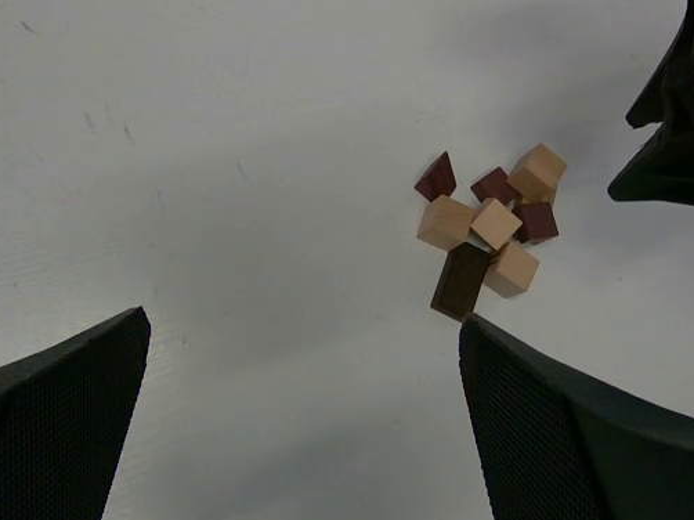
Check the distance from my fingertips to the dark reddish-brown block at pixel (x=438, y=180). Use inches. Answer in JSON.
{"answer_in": 12.4}
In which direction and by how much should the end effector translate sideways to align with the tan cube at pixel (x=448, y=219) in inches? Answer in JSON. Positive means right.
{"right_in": 4.0}
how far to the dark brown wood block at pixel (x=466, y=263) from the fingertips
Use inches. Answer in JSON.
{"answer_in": 11.8}
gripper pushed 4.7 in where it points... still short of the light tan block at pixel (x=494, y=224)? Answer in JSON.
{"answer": true}
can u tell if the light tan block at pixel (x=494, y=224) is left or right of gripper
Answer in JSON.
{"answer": "right"}
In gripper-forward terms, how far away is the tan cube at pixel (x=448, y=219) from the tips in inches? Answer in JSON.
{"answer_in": 8.1}
